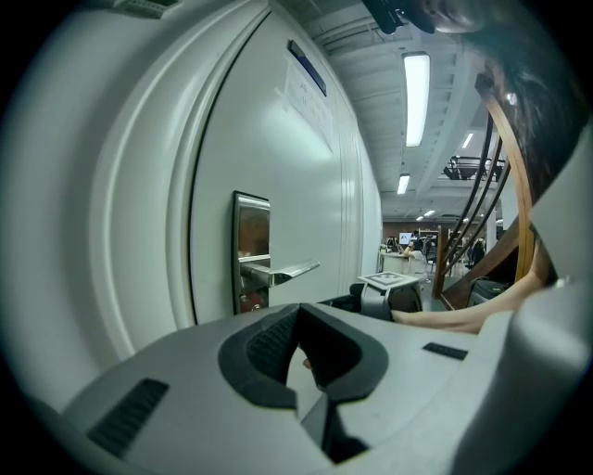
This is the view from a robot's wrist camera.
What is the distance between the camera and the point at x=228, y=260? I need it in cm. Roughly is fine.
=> Around 19 centimeters
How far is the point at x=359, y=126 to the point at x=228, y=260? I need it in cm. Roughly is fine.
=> Around 185 centimeters
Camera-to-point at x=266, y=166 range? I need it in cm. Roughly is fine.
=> Around 24 centimeters
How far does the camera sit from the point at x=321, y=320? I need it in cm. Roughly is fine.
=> Around 8 centimeters
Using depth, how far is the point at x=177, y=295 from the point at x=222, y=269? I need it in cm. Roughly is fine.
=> Around 7 centimeters
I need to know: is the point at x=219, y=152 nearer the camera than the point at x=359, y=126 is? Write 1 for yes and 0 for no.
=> 1
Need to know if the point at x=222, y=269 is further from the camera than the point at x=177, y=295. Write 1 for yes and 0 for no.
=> 1
